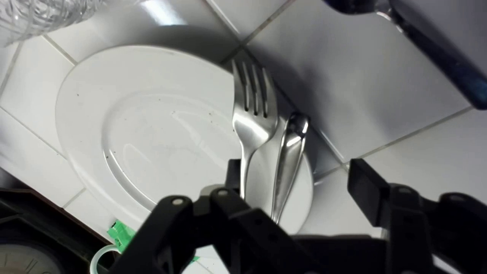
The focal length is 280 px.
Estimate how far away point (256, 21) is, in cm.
16.2
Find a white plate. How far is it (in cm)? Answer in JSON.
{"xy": [149, 140], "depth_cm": 22.2}
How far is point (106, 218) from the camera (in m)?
0.333
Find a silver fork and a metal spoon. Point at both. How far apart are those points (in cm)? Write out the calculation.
Silver fork: pixel (254, 120), depth ≈ 16.0 cm
Metal spoon: pixel (291, 148), depth ≈ 17.9 cm
Difference in the image plane ≈ 3.0 cm
Depth difference = 17.9 − 16.0 = 1.9 cm
Distance = √(difference in the image plane² + depth difference²) = √(3.0² + 1.9²) = 3.6 cm
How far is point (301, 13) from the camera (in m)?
0.154
